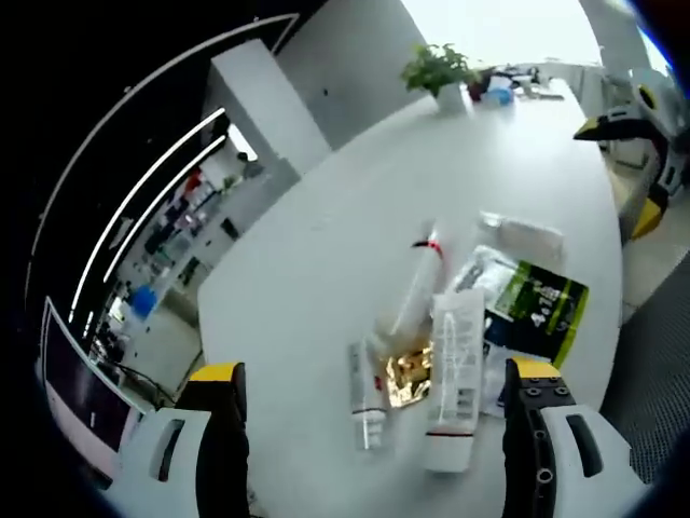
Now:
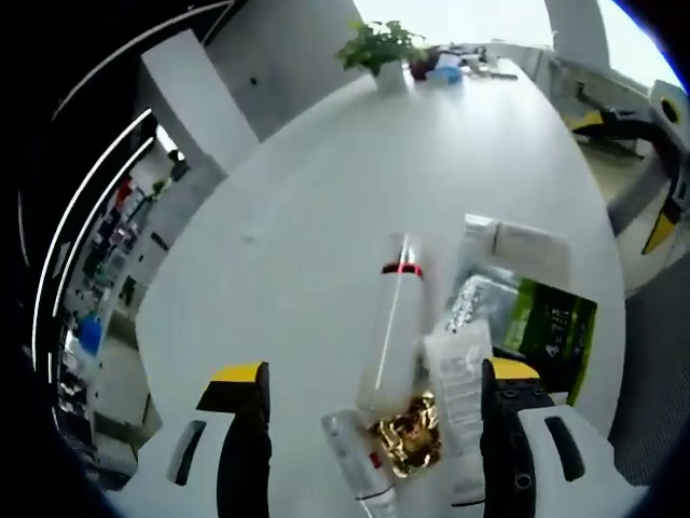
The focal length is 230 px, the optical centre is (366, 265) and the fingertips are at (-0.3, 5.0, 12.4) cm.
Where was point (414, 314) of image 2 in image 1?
[431, 278]
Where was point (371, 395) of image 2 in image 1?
[389, 335]
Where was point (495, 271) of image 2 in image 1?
[499, 254]
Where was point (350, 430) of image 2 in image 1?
[366, 353]
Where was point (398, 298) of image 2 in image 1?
[422, 266]
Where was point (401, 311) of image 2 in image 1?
[422, 275]
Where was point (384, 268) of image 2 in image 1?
[414, 243]
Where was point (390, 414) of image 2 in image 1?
[399, 353]
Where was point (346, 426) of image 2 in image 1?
[364, 350]
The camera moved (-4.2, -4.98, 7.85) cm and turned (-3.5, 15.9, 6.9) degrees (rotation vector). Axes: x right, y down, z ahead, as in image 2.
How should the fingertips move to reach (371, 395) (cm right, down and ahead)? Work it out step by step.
Same point in image 1: (389, 335)
Lens distortion: too large to triangulate
Estimated depth ~ 15.3 cm
Right of the camera ~ 0.3 cm
Down from the camera ~ 9.7 cm
From the fingertips = (right, down, depth) - fingertips = (0.3, 9.7, 15.3) - (-0.3, 5.0, 12.4) = (0.6, 4.7, 2.9) cm
Between the fingers? no
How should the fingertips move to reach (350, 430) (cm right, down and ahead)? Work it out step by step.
Same point in image 1: (366, 353)
Lens distortion: too large to triangulate
Estimated depth ~ 14.8 cm
Right of the camera ~ -1.3 cm
Down from the camera ~ 13.0 cm
From the fingertips = (right, down, depth) - fingertips = (-1.3, 13.0, 14.8) - (-0.3, 5.0, 12.4) = (-1.0, 8.0, 2.4) cm
Between the fingers? no
